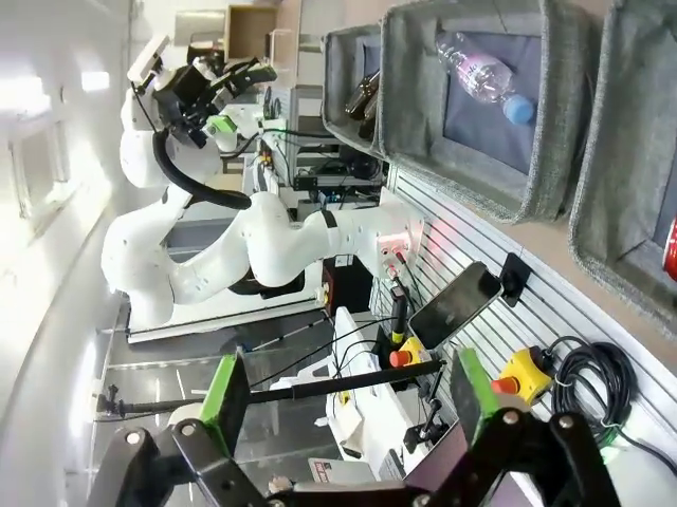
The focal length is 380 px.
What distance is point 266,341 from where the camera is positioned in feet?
11.161

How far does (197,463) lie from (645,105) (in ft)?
1.180

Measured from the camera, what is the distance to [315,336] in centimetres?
350.2

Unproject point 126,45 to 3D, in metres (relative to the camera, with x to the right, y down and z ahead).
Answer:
(-2.982, -3.001, 4.182)

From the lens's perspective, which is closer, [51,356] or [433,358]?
[433,358]

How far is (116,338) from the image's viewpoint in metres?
3.140

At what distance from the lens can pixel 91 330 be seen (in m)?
2.902

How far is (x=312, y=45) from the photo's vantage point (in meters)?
2.029

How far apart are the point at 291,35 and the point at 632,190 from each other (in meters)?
2.089

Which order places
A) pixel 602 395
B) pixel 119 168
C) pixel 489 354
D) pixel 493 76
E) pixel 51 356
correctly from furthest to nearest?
pixel 119 168
pixel 51 356
pixel 489 354
pixel 602 395
pixel 493 76

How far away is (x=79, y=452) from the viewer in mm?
2084

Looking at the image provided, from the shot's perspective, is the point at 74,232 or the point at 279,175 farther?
the point at 74,232

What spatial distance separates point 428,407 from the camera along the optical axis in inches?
34.87

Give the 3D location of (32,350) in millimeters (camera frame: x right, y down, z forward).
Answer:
(-1971, 577, 1846)

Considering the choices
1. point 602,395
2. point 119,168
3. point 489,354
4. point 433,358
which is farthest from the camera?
point 119,168

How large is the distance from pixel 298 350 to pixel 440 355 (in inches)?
104.37

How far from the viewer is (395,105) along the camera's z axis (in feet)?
1.665

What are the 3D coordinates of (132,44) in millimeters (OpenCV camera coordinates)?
(-2892, -3014, 4211)

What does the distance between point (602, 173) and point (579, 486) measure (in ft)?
0.860

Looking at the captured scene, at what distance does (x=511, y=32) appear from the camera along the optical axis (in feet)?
1.165

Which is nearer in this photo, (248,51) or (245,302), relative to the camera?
(248,51)

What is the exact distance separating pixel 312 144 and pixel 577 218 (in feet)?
7.376

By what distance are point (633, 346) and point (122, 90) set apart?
572.8 centimetres
